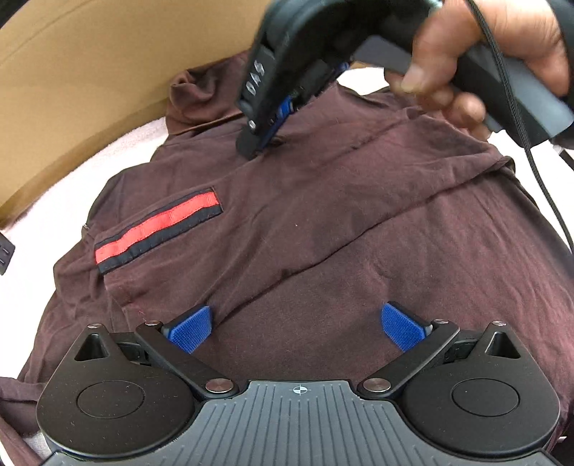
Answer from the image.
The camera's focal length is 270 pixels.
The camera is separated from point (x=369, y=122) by 22 cm.
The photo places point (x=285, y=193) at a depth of 18 cm.
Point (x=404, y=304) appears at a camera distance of 14 cm.
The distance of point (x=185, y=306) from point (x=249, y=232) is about 6 cm.
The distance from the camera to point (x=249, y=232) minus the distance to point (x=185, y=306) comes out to 2 cm.
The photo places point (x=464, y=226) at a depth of 17 cm.
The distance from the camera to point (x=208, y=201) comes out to 17 cm.
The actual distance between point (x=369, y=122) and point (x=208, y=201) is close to 16 cm.
